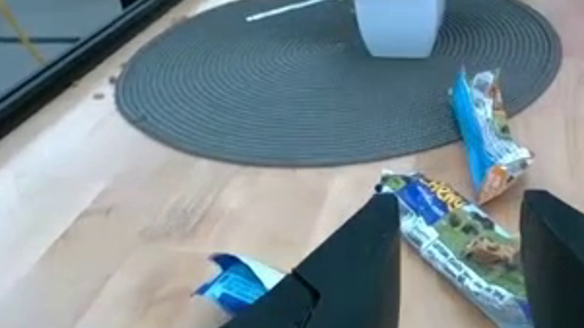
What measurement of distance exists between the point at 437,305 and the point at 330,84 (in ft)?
0.78

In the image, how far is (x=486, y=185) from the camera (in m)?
0.34

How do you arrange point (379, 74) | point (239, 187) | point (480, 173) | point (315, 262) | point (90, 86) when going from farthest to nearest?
1. point (90, 86)
2. point (379, 74)
3. point (239, 187)
4. point (480, 173)
5. point (315, 262)

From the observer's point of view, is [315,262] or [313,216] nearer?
[315,262]

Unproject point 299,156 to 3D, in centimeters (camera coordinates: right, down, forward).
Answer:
(0.7, -0.5, 41.2)

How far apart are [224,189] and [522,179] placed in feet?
0.59

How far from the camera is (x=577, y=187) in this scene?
341 millimetres

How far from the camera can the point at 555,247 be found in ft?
0.28

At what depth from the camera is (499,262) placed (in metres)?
0.29

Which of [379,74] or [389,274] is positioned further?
[379,74]

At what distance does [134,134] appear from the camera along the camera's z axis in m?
0.47

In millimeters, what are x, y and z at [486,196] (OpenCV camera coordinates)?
(108, 19, 341)

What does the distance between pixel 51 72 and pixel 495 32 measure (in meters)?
0.38

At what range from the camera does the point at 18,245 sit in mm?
384

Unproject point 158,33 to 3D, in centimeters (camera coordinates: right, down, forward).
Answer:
(-12.9, -13.0, 64.1)

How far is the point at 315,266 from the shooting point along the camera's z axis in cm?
7.9

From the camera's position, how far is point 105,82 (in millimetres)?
556

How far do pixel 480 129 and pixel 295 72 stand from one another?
0.19 metres

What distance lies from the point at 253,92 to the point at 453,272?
25.5 centimetres

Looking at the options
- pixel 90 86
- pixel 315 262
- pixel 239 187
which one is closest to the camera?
pixel 315 262

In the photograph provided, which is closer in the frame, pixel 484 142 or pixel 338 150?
pixel 484 142

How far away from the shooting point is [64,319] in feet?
1.08

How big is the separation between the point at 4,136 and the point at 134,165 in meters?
0.13
